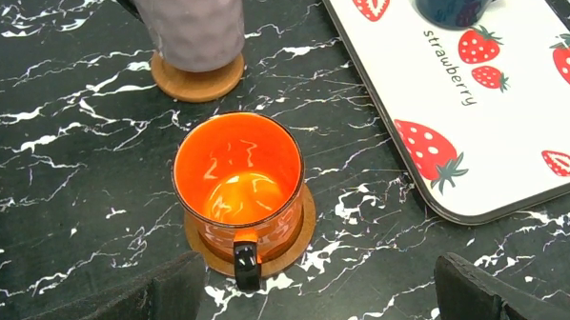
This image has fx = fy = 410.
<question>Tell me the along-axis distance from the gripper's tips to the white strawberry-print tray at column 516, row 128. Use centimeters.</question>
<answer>25 centimetres</answer>
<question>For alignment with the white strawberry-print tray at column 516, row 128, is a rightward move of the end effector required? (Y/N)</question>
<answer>Y</answer>
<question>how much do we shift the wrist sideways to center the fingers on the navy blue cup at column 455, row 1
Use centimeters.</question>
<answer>right 14 centimetres</answer>
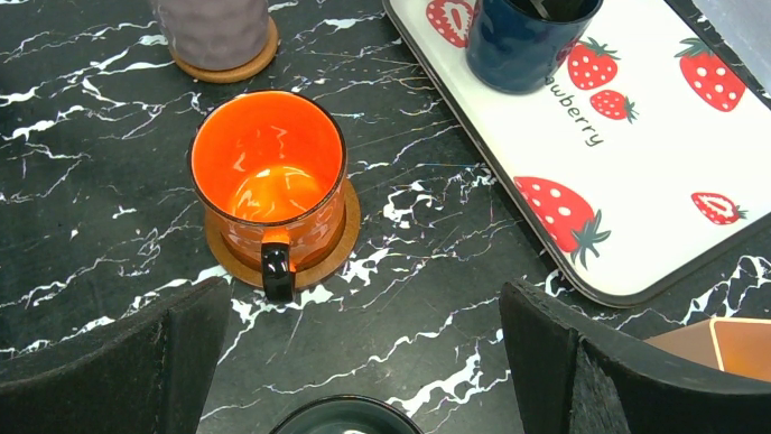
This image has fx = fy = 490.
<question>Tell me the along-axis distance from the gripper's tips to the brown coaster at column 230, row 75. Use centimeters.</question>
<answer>27 centimetres</answer>
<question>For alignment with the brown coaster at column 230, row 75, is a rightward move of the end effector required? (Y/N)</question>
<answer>N</answer>
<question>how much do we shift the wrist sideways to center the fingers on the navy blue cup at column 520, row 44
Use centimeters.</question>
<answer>right 11 centimetres</answer>
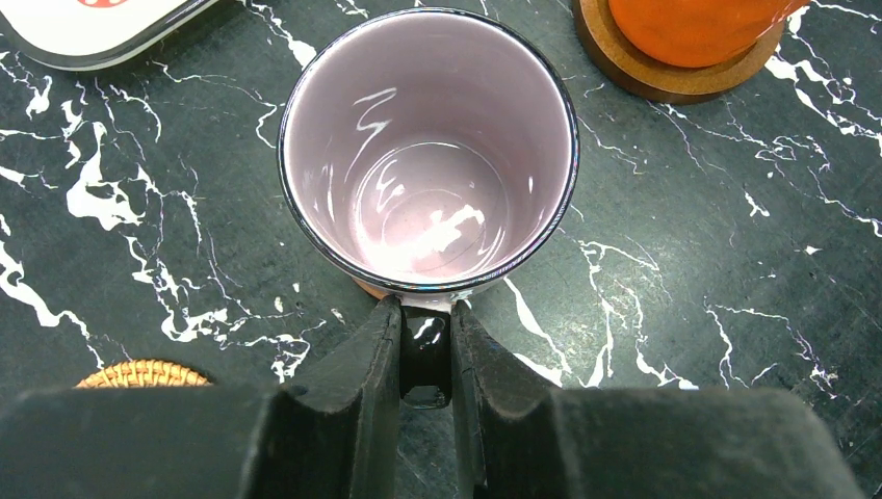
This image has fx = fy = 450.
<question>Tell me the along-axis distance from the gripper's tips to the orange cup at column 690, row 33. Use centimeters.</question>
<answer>12 centimetres</answer>
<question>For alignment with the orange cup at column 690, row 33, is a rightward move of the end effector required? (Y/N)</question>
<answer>Y</answer>
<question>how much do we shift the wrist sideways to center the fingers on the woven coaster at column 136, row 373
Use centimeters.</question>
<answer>left 13 centimetres</answer>
